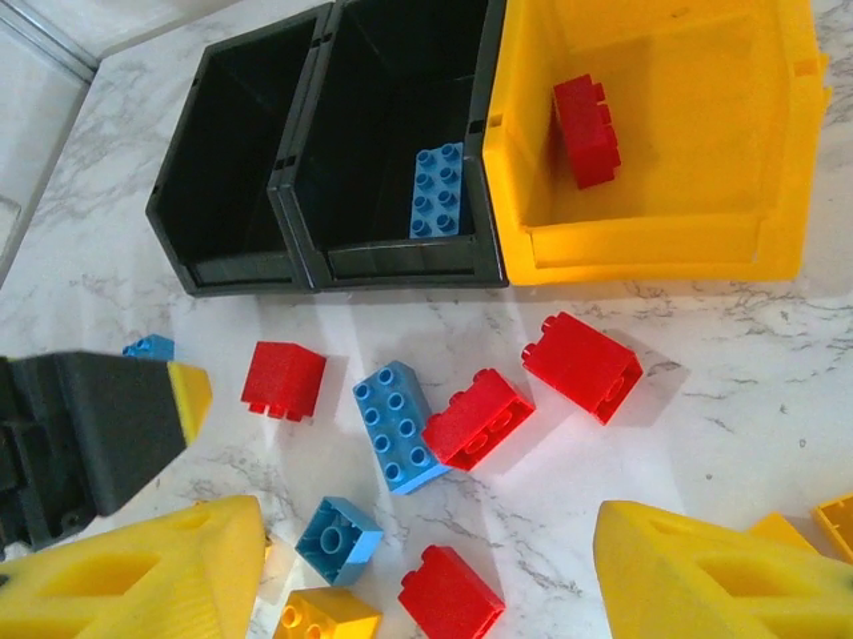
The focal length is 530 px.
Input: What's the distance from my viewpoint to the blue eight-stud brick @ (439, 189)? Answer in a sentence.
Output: The image puts the blue eight-stud brick @ (439, 189) at a depth of 12.2 inches.
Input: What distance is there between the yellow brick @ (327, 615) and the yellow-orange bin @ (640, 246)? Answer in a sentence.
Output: Measured in 3D, the distance from the yellow brick @ (327, 615) to the yellow-orange bin is 8.5 inches.
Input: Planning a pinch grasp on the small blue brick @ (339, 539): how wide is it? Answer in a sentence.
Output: The physical width of the small blue brick @ (339, 539) comes out to 1.4 inches.
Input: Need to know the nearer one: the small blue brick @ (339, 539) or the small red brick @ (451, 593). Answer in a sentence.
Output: From the camera's viewpoint, the closer of the small blue brick @ (339, 539) and the small red brick @ (451, 593) is the small red brick.
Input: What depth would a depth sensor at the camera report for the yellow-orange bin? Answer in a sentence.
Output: Along the camera's viewing axis, the yellow-orange bin is 9.0 inches out.
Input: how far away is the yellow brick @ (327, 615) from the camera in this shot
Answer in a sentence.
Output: The scene depth at the yellow brick @ (327, 615) is 9.2 inches.
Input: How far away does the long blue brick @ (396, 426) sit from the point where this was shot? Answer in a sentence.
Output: The scene depth at the long blue brick @ (396, 426) is 10.7 inches.
